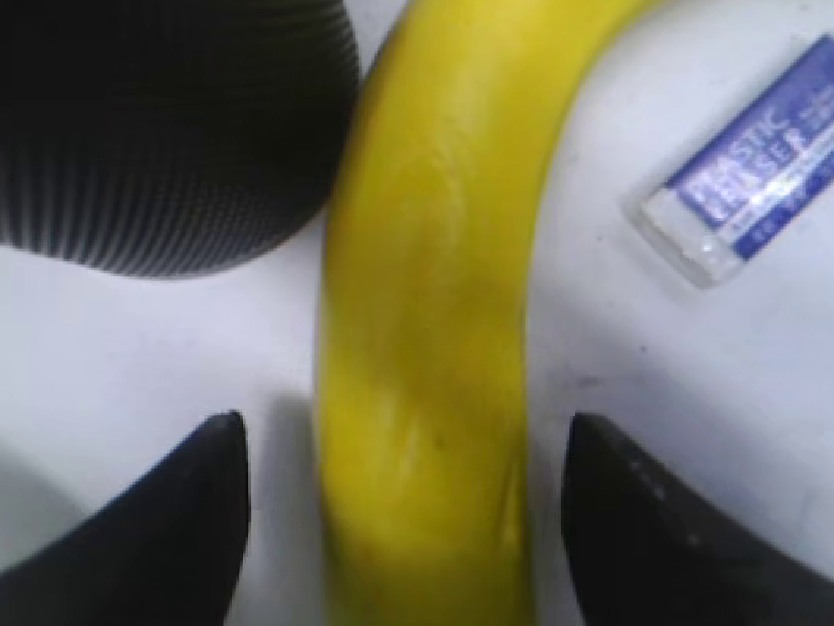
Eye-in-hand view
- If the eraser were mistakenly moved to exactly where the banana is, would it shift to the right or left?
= left
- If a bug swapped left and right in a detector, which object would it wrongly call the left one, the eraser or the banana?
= the eraser
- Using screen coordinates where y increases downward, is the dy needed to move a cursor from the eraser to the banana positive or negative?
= positive
